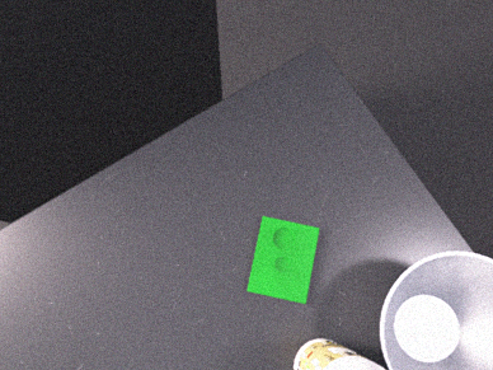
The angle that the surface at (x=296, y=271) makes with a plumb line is 88 degrees.
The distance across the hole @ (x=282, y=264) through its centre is 18mm.
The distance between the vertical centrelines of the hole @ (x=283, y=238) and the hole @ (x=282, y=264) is 30mm.
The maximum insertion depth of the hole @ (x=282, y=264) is 3mm.
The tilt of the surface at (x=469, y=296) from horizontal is 57 degrees.
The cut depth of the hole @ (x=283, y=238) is 4mm.
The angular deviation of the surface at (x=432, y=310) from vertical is 90 degrees.
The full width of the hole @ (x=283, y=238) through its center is 26mm.
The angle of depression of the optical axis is 75 degrees.
